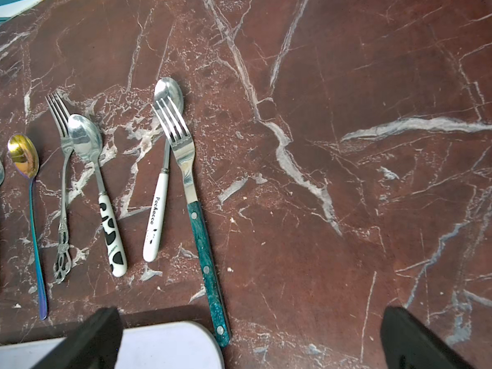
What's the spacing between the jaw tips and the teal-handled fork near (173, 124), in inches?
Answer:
The distance from the fingertips to the teal-handled fork near (173, 124) is 9.0 inches.
